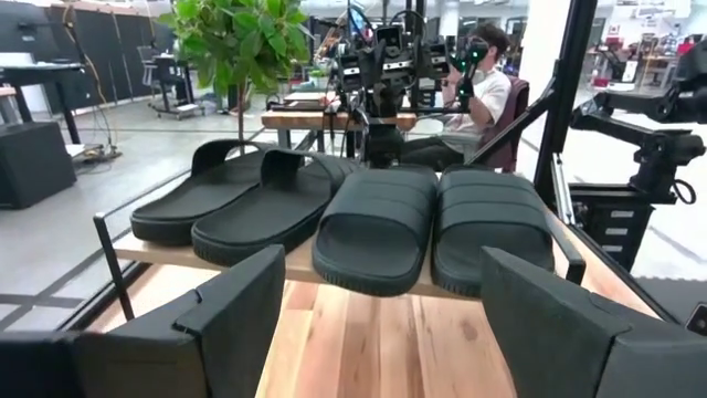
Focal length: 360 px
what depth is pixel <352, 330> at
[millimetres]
443 mm
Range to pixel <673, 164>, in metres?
0.759 m
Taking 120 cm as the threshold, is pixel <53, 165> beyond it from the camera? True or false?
true
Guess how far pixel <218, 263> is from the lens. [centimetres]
30.0 cm
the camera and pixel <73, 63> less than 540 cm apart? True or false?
true
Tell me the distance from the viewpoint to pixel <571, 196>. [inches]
31.1 in
